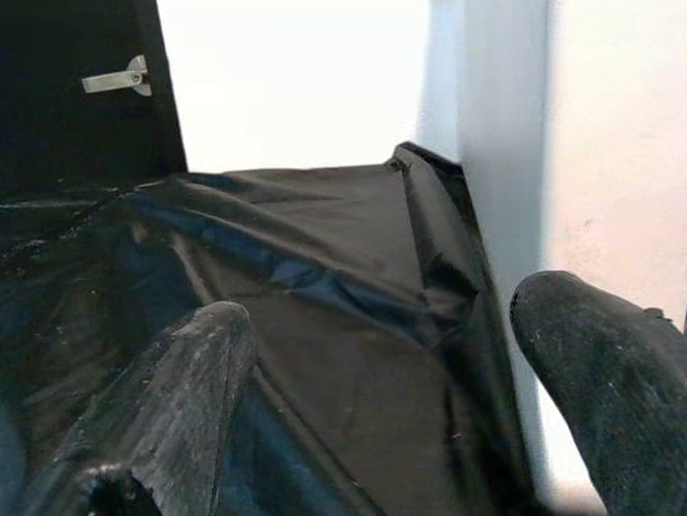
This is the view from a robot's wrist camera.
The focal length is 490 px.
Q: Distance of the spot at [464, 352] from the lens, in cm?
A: It's 23.7 centimeters away.
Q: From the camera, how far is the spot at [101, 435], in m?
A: It's roughly 0.061 meters from the lens.
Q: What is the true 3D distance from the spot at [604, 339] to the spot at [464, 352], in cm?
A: Roughly 16.8 centimeters.
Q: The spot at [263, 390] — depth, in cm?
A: Estimated at 22.0 centimeters.
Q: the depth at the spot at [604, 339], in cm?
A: Its depth is about 7.3 centimeters.
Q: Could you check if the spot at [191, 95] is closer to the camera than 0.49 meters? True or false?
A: false
